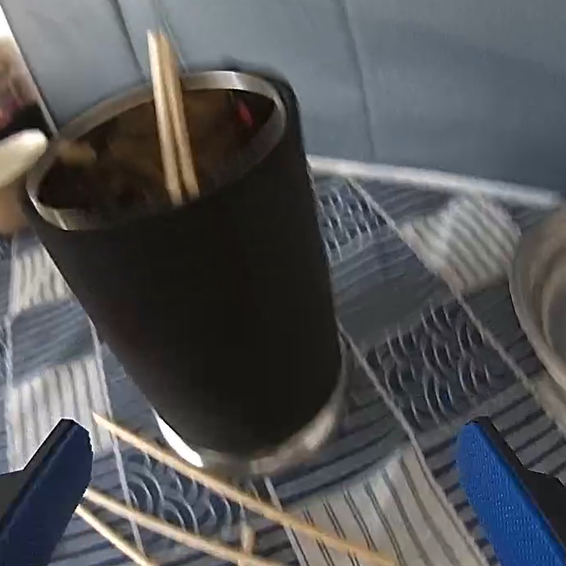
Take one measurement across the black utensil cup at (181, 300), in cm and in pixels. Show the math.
Physical size ≈ 9.2 cm
Edge pixels: (105, 341), (319, 229)
Size in pixels = √((319 - 105)² + (341 - 229)²) = 242 px
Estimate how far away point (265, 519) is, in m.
0.227
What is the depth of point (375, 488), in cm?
22.5
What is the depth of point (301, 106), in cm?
37.5
